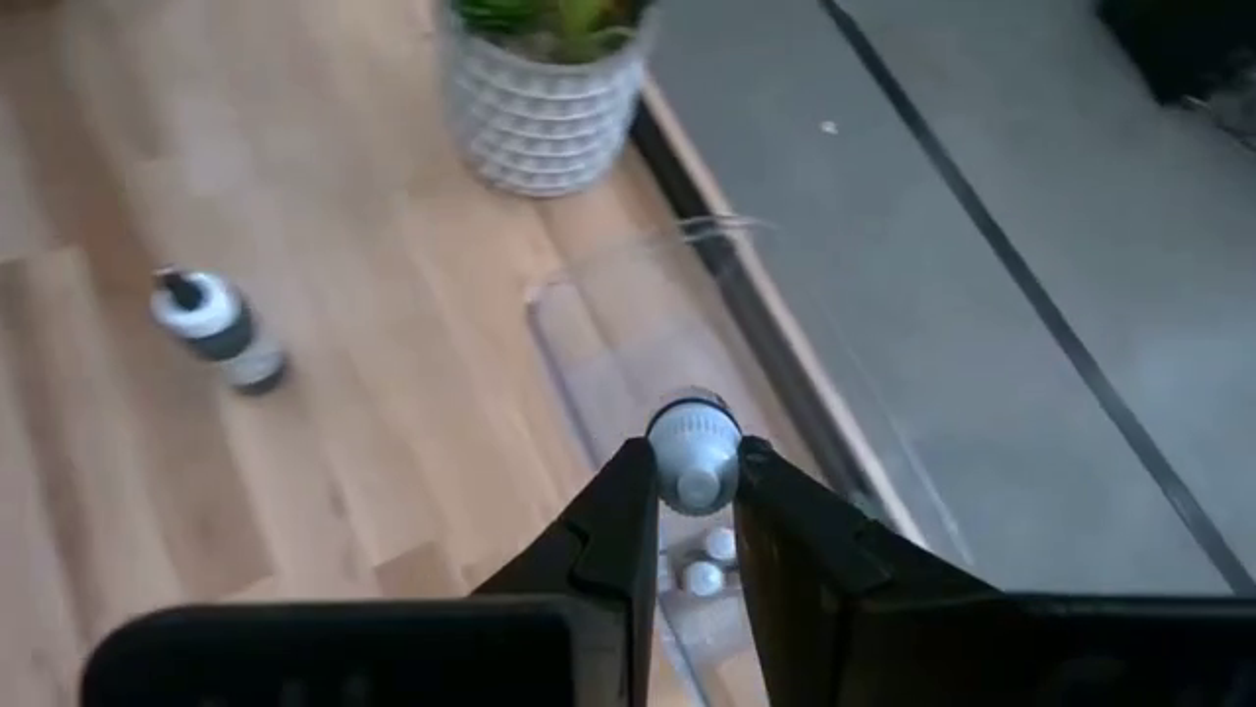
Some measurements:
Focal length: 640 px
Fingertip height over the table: 11.2 inches
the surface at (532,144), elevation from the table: 2.5 inches
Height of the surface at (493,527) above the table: 0.0 inches
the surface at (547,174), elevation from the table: 1.4 inches
